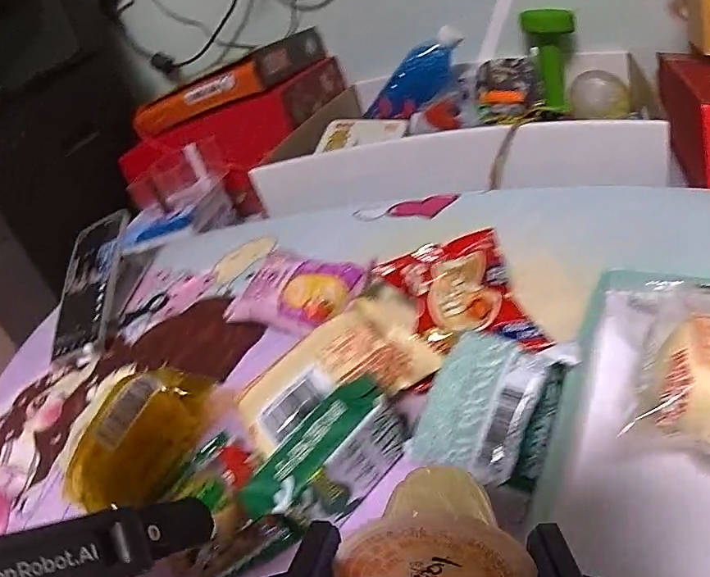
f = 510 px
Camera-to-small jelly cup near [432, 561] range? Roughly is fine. approx. 10cm
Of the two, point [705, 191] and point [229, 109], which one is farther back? point [229, 109]
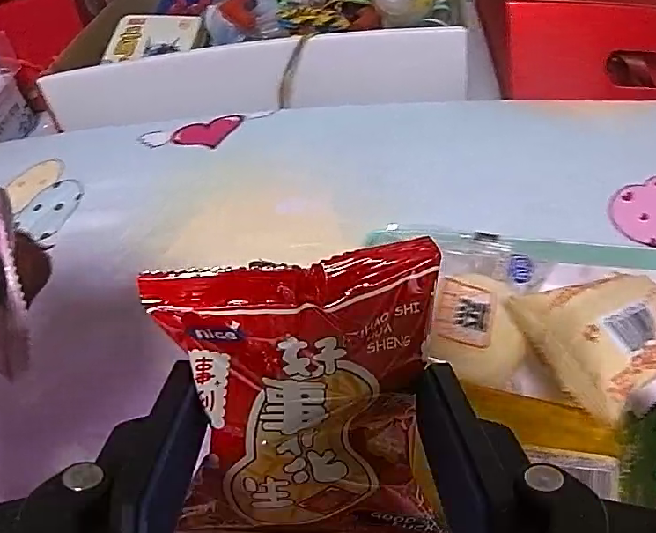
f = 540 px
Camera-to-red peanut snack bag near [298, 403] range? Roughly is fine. approx. 12cm
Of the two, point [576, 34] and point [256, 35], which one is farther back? point [256, 35]
